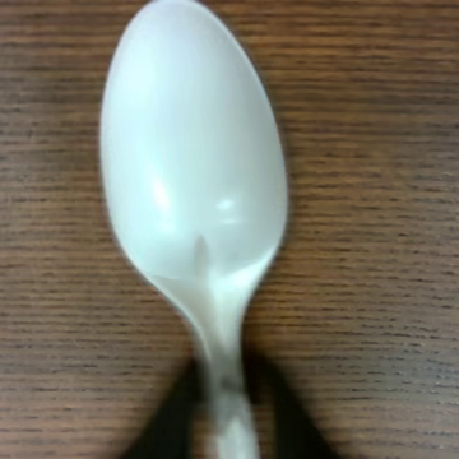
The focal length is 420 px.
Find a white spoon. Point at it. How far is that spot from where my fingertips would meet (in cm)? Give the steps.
Where the fingertips would meet: at (229, 379), depth ~ 9.5 cm
White spoon: at (193, 170), depth ~ 8.3 cm
Ahead = object depth - fingertip depth = 8.3 - 9.5 = -1.2 cm
Right of the fingertips ~ -0.7 cm
Down from the fingertips ~ -4.6 cm
Total distance = sqrt(ahead**2 + right**2 + down**2) = sqrt((-1.2)**2 + (-0.7)**2 + (-4.6)**2) = 4.8 cm
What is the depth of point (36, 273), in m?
0.093
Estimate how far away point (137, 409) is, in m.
0.100
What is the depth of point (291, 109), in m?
0.085
